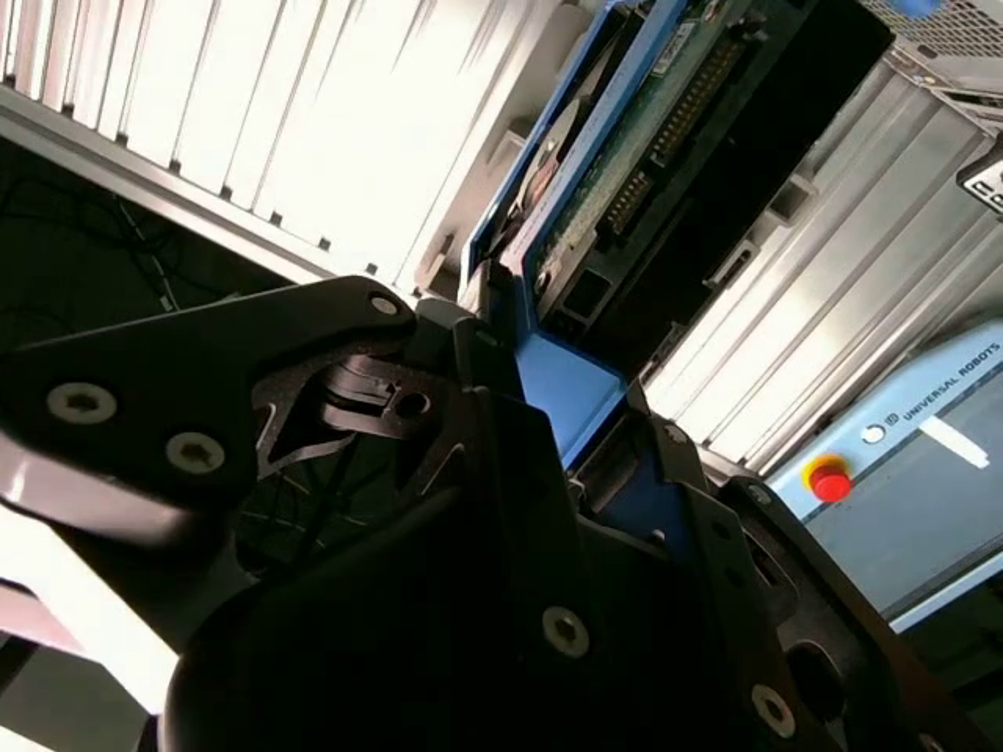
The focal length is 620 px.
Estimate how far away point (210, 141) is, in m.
0.442
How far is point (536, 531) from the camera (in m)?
0.076
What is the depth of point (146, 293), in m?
1.403
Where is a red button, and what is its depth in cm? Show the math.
Location: (831, 484)
Opposite edges: (817, 469), (842, 497)
Size in the image = √((842 − 817)² + (497 − 469)²) = 38 px
Actual size ≈ 2.9 cm
Distance = focal length × actual size / size in the image = 620 × 2.9 / 38 = 47.3 cm
